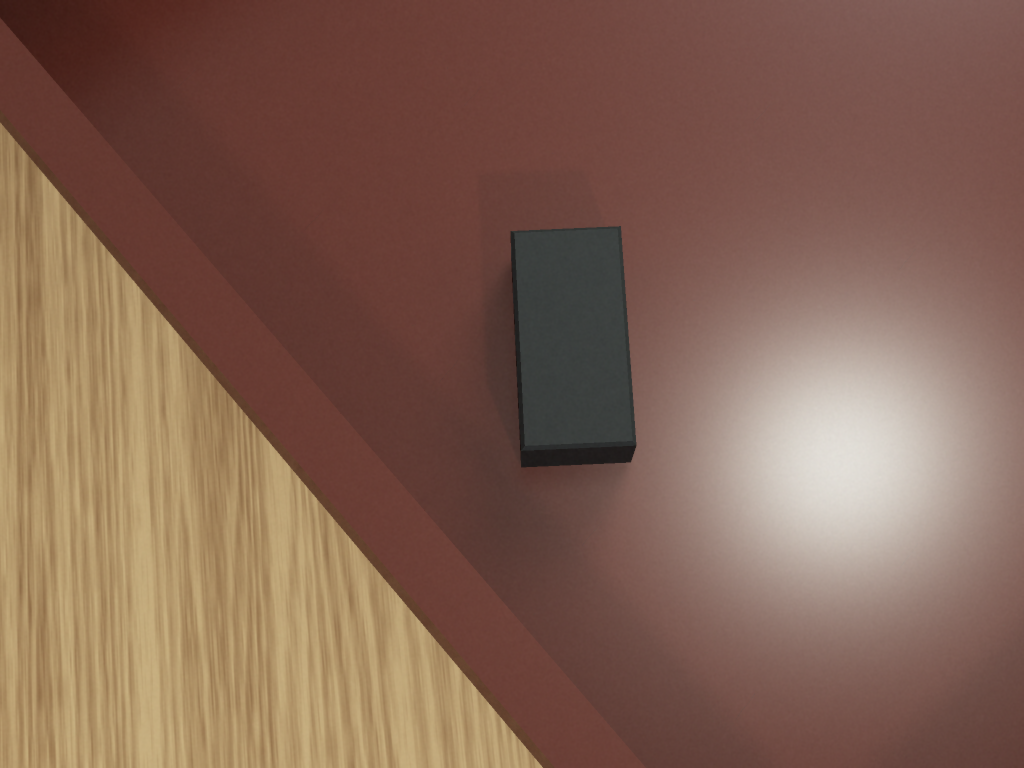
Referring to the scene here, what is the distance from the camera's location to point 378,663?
0.347 m

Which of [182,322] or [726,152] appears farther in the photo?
[726,152]

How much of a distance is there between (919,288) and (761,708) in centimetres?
11.6

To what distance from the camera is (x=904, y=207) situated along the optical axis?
0.376 metres

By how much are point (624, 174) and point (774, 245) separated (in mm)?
44

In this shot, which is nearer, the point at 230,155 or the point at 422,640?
the point at 422,640

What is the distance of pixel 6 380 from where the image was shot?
368 mm

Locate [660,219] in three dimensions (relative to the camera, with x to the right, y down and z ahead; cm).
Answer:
(3.9, -4.3, 37.6)

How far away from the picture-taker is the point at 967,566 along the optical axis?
350 mm

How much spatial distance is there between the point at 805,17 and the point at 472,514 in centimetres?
16.5

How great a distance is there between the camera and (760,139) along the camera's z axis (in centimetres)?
38.2

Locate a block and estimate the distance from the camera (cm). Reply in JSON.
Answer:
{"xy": [572, 347], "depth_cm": 34.5}

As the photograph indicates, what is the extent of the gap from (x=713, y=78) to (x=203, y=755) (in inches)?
8.64

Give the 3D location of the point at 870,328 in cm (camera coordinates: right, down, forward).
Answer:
(9.2, -1.4, 36.7)

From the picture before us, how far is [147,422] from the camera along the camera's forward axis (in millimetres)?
364

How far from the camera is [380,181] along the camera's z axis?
1.244ft

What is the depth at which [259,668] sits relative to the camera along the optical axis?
34.7 centimetres

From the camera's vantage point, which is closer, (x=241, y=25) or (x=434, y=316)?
(x=434, y=316)
